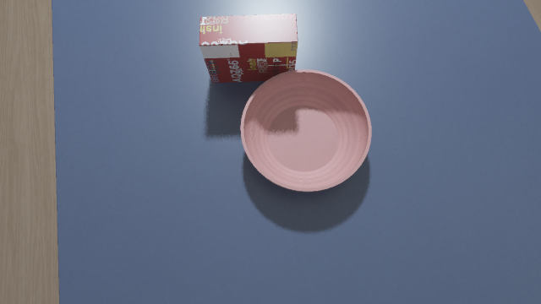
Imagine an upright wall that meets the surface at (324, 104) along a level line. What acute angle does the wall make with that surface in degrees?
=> 54
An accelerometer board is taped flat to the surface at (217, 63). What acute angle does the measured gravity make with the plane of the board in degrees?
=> 0
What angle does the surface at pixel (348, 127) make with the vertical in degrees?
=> 50
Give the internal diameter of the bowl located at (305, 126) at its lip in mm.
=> 170
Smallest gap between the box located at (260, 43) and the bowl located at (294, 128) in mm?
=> 9
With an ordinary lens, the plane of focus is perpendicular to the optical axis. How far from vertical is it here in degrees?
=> 72
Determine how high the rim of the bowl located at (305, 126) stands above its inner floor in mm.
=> 43
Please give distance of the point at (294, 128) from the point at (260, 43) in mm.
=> 135
